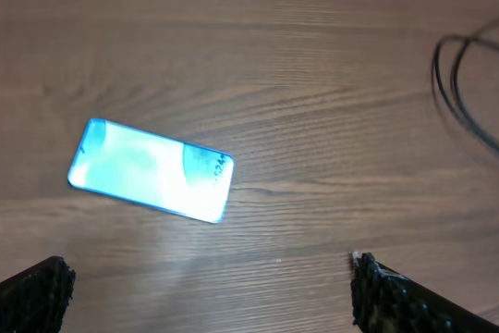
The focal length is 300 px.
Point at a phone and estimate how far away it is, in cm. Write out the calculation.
Location: (138, 166)
Endpoints: (77, 150), (228, 189)
Size in pixels = sqrt((228 - 77)^2 + (189 - 150)^2) = 156 px
Actual size: about 15.7 cm
Distance from the camera = focal length * actual size / size in pixels = 300 * 15.7 / 156 = 30.2 cm
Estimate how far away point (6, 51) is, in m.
0.32
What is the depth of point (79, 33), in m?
0.34
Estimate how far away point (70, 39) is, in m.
0.34
